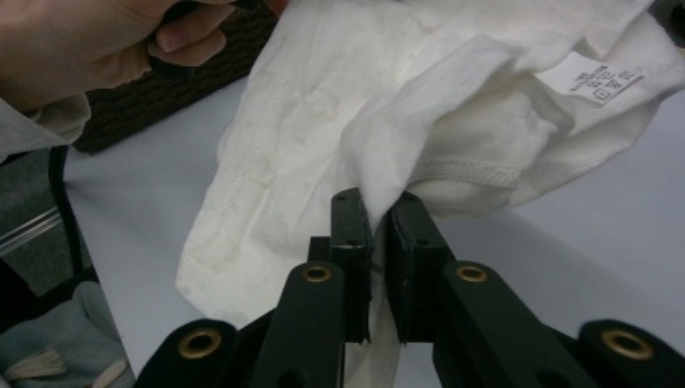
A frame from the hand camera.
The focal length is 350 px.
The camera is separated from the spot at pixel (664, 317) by 0.197 meters.
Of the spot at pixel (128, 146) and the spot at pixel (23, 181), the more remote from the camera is the spot at pixel (23, 181).
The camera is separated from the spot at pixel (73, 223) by 0.334 meters.
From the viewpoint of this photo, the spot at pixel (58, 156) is 0.327 meters away.
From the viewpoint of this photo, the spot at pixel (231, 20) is 0.366 meters away.
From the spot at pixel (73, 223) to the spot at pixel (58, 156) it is 0.065 meters.
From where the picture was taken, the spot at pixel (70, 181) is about 0.332 meters away.
